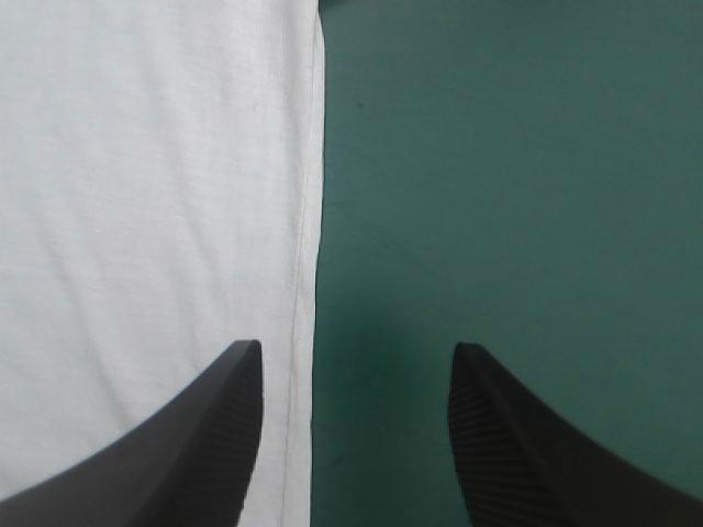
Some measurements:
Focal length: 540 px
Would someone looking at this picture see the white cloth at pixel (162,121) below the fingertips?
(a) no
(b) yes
(a)

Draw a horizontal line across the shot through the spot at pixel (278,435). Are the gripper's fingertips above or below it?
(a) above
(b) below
(a)

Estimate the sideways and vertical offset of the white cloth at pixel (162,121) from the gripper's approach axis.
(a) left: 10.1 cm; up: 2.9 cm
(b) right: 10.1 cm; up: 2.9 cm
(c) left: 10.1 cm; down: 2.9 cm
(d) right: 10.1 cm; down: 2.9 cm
(a)

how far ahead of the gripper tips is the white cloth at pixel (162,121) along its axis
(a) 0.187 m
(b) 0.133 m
(a)

